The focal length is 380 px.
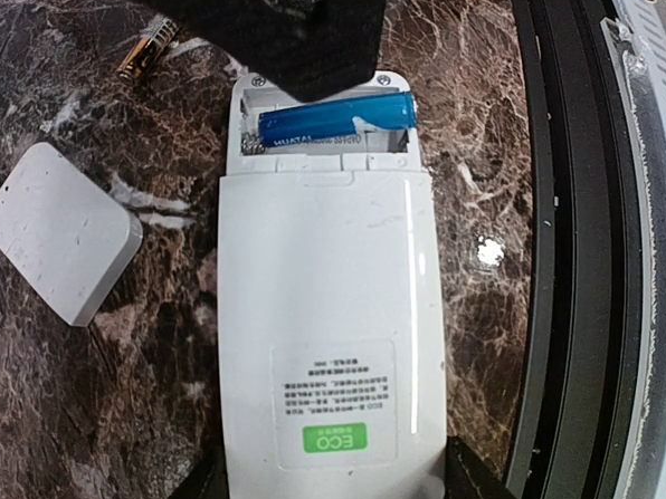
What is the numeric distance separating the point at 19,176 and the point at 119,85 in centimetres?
4.7

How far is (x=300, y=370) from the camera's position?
0.278 feet

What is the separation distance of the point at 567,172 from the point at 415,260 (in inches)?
3.26

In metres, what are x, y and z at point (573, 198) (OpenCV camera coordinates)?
(0.090, -0.020, 0.123)

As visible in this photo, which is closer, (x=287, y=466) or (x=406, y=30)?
(x=287, y=466)

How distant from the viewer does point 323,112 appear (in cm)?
9.5

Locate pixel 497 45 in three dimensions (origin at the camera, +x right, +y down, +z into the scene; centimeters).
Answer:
(6.8, -8.5, 13.3)

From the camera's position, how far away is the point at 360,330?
8.7 centimetres

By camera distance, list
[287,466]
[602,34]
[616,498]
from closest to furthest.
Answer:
[287,466], [616,498], [602,34]

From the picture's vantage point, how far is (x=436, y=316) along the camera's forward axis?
9.0 cm

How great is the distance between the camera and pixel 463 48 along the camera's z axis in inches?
5.12

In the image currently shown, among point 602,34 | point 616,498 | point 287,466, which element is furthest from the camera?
point 602,34

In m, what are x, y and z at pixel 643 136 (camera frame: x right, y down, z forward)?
(0.141, -0.052, 0.130)

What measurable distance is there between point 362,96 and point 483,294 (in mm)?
68

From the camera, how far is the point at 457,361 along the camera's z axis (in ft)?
0.351

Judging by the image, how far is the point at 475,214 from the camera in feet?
0.382

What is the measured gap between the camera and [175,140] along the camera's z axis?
111 mm

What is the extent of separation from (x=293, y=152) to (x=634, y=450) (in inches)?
6.53

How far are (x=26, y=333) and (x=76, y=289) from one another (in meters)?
0.032

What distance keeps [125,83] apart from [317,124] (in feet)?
0.250

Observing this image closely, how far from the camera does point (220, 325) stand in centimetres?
8.7

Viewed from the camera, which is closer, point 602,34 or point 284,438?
point 284,438
